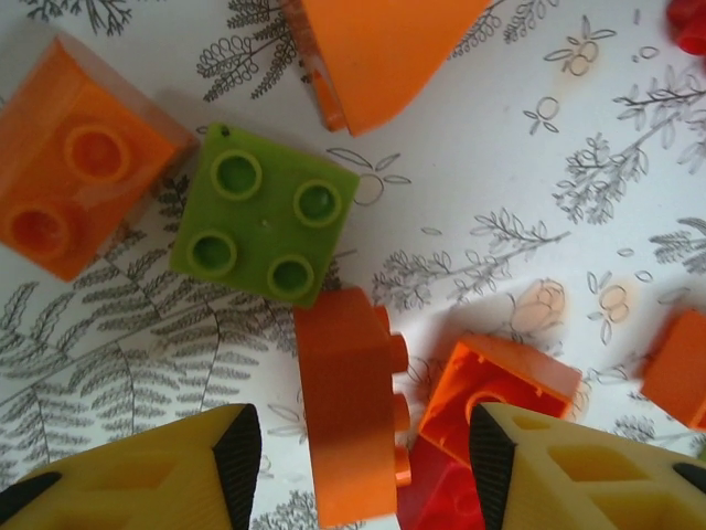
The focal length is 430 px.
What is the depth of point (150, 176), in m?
0.07
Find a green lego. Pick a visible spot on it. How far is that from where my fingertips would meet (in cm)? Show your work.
Where the fingertips would meet: at (365, 423), depth ≈ 9.4 cm
Green lego: at (265, 215), depth ≈ 8.6 cm
Forward = object depth − fingertip depth = 8.6 − 9.4 = -0.8 cm
Right of the fingertips ≈ -2.0 cm
Down from the fingertips ≈ -4.4 cm
Distance = √(forward² + right² + down²) = √((-0.8)² + (-2.0)² + (-4.4)²) = 4.9 cm
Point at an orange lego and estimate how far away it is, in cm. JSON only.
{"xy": [348, 409], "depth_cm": 9.1}
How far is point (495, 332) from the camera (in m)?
0.13
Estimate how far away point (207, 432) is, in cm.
7.7
